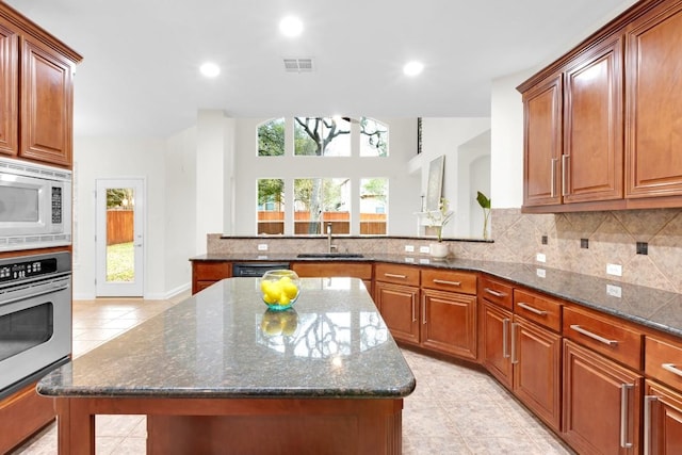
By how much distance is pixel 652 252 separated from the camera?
207cm

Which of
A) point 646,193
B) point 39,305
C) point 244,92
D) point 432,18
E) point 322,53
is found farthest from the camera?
point 244,92

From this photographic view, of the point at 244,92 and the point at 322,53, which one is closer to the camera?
the point at 322,53

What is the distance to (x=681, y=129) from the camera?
1.58m

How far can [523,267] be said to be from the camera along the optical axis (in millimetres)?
2967

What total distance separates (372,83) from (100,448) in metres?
3.58

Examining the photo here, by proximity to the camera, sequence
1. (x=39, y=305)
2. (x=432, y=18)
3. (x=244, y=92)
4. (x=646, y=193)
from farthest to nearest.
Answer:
(x=244, y=92), (x=432, y=18), (x=39, y=305), (x=646, y=193)

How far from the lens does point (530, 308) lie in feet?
7.41

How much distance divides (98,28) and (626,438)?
12.7 ft

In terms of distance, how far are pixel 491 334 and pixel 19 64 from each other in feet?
11.3

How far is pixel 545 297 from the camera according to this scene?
2113 millimetres

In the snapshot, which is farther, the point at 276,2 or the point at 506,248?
the point at 506,248

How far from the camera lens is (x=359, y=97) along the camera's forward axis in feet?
13.5

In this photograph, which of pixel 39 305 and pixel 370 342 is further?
pixel 39 305

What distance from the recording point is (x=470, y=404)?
102 inches

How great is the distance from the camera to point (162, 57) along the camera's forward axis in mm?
3107

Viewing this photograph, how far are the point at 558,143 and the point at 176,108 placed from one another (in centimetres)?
414

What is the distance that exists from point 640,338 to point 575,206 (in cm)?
104

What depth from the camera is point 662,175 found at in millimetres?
1660

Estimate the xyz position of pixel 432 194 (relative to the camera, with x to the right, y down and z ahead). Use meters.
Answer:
(1.86, -0.67, 7.49)

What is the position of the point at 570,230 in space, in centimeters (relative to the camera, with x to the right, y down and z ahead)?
(172, 2, 276)

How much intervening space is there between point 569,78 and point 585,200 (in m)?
0.79

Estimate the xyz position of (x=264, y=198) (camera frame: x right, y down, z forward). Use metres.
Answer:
(-2.08, -0.79, 10.04)
